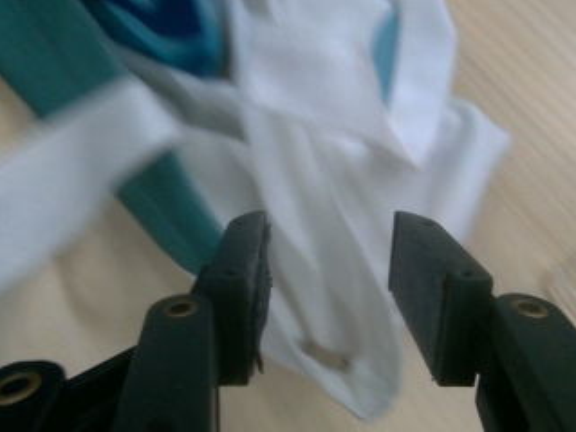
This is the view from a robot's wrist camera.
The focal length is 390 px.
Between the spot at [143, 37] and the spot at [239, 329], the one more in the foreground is the spot at [239, 329].
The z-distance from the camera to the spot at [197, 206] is 186 millimeters.
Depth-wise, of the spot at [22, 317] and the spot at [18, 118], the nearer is the spot at [22, 317].
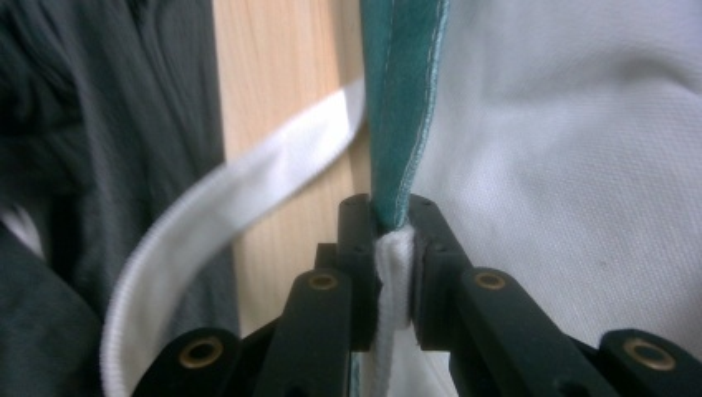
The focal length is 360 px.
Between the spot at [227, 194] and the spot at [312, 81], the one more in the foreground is the spot at [227, 194].
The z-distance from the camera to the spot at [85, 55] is 212 millimeters.
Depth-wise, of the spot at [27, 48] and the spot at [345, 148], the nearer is the spot at [345, 148].
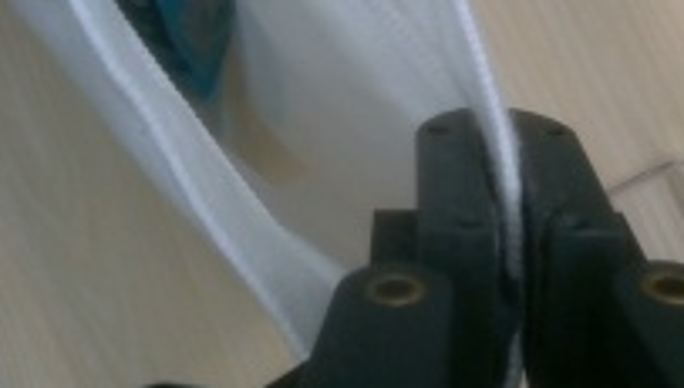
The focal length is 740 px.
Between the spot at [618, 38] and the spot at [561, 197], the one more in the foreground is the spot at [561, 197].
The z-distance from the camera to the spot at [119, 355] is 411 millimeters.
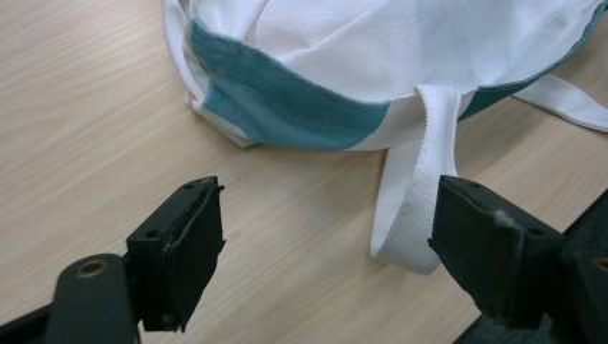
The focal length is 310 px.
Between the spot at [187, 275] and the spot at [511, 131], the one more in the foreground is the spot at [187, 275].
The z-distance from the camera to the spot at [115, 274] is 61 millimeters.
